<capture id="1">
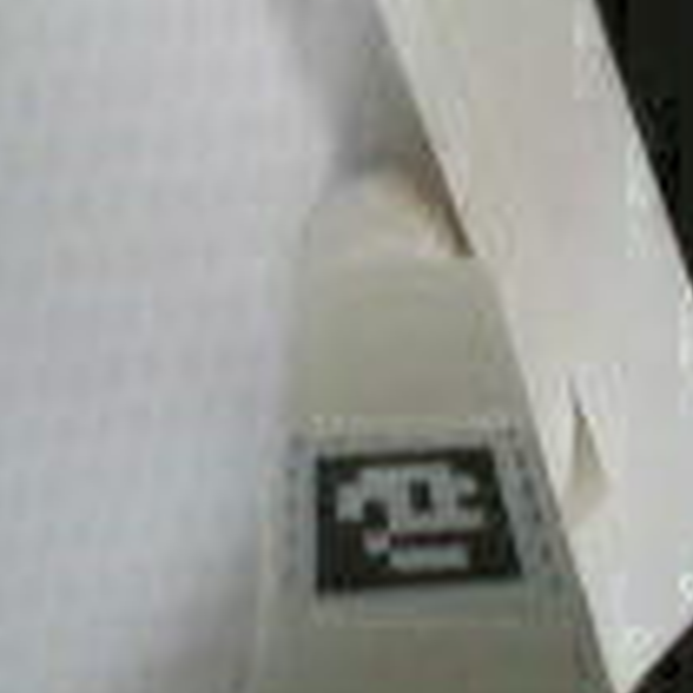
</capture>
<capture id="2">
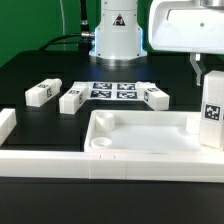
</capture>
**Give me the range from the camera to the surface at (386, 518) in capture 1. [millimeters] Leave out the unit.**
92

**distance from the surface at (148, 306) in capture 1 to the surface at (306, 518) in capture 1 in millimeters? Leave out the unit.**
106

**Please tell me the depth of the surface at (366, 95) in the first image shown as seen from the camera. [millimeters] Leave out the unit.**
188

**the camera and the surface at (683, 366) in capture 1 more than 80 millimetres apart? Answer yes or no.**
yes

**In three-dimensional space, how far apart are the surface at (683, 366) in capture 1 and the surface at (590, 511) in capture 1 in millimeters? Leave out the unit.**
20

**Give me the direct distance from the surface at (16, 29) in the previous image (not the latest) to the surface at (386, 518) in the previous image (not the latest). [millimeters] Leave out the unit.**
117

